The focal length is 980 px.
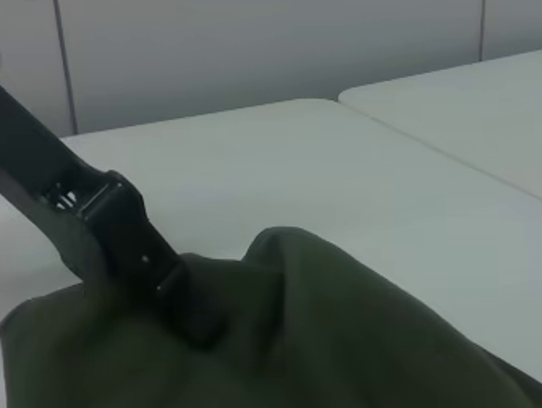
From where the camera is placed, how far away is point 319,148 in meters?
0.73

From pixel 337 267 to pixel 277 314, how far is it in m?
0.04

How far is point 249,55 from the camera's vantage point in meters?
0.87

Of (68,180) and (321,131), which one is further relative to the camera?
(321,131)

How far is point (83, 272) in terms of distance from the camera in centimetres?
47.0

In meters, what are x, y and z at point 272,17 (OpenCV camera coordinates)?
(0.002, -0.162, 0.867)

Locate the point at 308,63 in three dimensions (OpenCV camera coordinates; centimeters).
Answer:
(3.4, -12.6, 89.4)

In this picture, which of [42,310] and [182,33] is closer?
[42,310]

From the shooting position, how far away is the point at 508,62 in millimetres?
924

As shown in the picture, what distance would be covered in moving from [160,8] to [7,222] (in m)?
0.28

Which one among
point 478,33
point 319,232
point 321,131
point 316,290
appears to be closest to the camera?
point 316,290

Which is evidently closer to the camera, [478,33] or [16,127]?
[16,127]

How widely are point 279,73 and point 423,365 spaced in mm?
509

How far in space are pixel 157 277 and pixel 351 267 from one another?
0.10m

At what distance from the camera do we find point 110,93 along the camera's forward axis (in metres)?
0.84

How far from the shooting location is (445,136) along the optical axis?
0.73m

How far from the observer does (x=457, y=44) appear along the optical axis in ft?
3.09

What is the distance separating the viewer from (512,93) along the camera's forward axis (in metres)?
0.83

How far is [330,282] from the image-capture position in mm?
483

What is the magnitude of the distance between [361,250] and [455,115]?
0.848 ft

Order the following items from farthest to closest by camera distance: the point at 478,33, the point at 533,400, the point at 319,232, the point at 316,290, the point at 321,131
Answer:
1. the point at 478,33
2. the point at 321,131
3. the point at 319,232
4. the point at 316,290
5. the point at 533,400

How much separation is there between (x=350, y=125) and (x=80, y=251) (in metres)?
0.36

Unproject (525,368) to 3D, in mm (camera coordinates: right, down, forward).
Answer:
(113, 73, 430)
